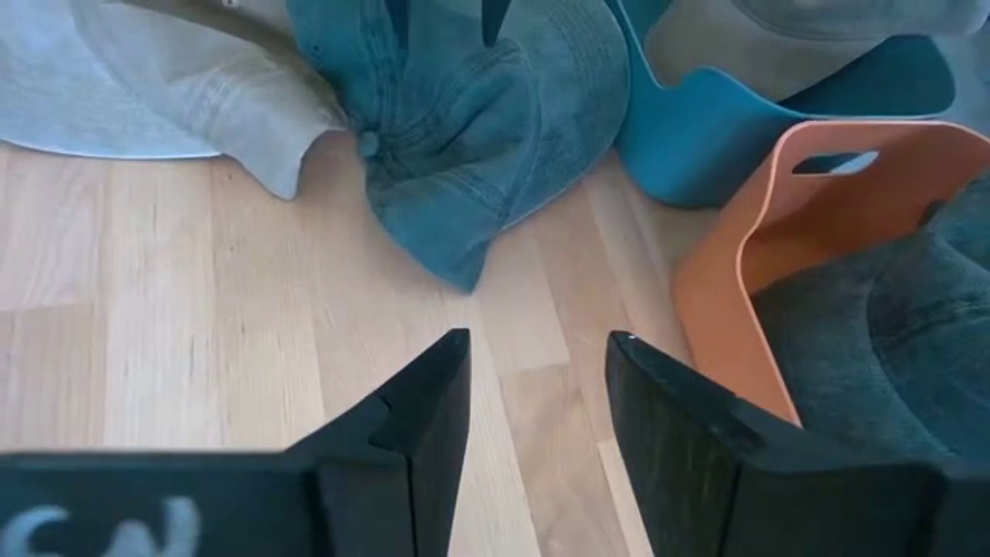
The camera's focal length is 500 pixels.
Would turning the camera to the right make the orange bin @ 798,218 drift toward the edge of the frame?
No
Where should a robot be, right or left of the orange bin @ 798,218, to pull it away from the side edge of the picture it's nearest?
Left
